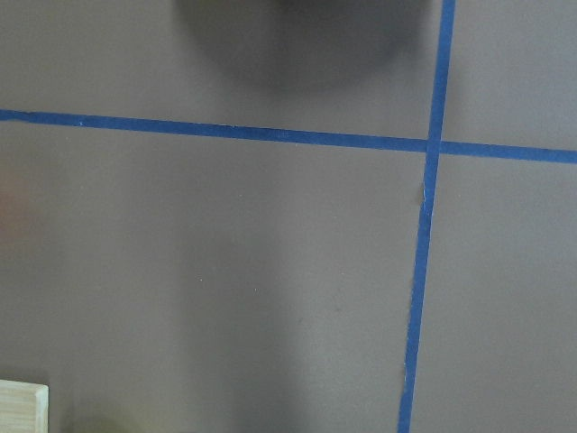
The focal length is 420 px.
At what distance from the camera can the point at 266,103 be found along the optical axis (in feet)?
1.108

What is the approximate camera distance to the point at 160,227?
35.0 centimetres

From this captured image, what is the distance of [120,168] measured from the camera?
13.69 inches

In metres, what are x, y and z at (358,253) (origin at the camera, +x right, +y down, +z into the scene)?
(0.056, 0.032, 0.342)

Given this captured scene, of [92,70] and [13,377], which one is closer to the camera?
[92,70]

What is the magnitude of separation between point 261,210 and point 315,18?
0.522ft

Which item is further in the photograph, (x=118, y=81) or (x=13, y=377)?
(x=13, y=377)

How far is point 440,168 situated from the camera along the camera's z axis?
1.096 ft

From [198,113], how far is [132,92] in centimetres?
5.7

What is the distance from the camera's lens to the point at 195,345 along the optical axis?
1.165 ft

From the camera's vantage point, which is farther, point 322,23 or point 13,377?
point 13,377

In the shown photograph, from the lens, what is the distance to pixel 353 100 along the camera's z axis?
1.095 ft

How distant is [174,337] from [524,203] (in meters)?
0.308

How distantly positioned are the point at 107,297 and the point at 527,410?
1.197 ft

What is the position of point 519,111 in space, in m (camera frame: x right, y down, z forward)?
(0.181, -0.082, 0.328)

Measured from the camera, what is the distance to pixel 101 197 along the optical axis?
0.350m

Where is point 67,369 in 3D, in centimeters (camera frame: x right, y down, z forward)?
(-19.4, 13.4, 36.2)

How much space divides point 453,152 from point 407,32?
10.2cm

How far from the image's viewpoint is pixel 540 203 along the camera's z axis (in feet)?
1.089

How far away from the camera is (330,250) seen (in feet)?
1.127

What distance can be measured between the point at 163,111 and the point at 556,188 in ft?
1.057
